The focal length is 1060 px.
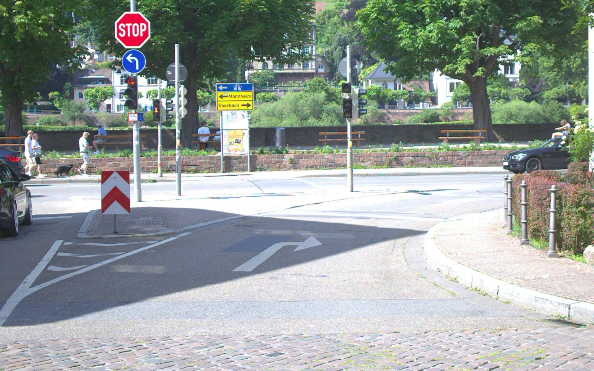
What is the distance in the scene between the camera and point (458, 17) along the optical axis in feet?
169

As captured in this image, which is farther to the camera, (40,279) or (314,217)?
(314,217)

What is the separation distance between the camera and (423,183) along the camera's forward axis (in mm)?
33461

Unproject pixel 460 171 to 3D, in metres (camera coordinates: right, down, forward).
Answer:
(6.38, -0.39, 40.93)

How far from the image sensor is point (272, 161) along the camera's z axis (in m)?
42.9

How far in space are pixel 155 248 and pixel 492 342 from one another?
28.6ft

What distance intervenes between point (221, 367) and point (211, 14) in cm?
3788

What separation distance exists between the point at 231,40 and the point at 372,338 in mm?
36867

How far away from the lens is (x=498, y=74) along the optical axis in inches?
2022

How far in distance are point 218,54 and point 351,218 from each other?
28850 millimetres

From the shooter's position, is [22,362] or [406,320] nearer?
[22,362]

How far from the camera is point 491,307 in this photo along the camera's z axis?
34.6 feet

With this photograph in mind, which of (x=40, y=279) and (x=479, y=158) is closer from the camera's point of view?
(x=40, y=279)

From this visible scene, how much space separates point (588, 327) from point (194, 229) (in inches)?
438

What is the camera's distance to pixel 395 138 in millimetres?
53449

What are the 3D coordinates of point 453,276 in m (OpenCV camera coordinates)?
(1.98, 1.17, 13.23)

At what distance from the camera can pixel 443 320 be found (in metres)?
9.68

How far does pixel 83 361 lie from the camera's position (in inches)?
313

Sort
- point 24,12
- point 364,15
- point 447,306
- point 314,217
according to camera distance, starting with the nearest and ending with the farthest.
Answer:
1. point 447,306
2. point 314,217
3. point 24,12
4. point 364,15

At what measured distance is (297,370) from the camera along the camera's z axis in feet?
24.4

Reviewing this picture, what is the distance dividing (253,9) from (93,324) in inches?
1374

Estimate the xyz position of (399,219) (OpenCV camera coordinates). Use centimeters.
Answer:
(221, 78, 2239)

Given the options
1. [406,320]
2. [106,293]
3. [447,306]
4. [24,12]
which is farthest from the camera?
[24,12]
